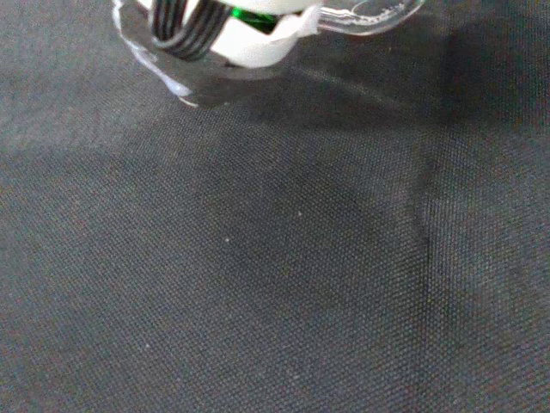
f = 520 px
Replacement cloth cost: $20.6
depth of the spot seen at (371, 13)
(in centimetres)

Roughly 14.9 centimetres

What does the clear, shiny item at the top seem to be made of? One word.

Plastic

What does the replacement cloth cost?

It costs $20.6.

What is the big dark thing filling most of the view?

It looks like a sheet of black woven cloth.

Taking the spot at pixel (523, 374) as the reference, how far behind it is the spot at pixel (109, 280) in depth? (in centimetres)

Roughly 2.4 centimetres

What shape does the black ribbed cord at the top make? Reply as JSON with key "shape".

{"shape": "loop"}

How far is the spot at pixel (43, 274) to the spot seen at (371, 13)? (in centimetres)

Roughly 11.0 centimetres

